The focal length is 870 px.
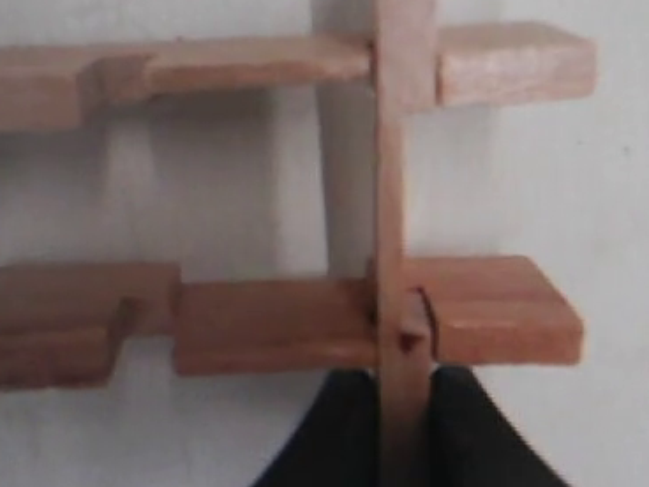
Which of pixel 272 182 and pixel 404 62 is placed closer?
pixel 404 62

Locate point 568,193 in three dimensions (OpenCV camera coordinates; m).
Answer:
(0.040, -0.008, 0.139)

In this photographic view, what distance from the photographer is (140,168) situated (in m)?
0.12

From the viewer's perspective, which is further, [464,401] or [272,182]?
[272,182]

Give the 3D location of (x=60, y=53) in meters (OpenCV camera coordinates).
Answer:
(-0.033, -0.024, 0.112)

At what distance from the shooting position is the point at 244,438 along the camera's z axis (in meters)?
0.13

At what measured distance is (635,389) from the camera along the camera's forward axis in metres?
0.15

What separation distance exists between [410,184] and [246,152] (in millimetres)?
26

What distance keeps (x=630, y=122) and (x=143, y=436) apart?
0.09 m

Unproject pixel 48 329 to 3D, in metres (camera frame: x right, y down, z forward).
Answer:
(-0.033, 0.010, 0.106)

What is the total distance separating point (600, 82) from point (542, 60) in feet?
0.12

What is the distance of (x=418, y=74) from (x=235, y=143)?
0.112ft

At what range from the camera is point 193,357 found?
10.9cm

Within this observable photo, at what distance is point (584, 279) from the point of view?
0.468 feet

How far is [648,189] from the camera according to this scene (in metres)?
0.14

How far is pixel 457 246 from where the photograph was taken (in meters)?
0.14

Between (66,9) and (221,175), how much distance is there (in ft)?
0.10

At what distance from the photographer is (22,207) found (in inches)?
4.79

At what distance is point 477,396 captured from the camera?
0.11m

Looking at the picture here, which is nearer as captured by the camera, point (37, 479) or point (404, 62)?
point (404, 62)

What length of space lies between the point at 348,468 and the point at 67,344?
1.49 inches
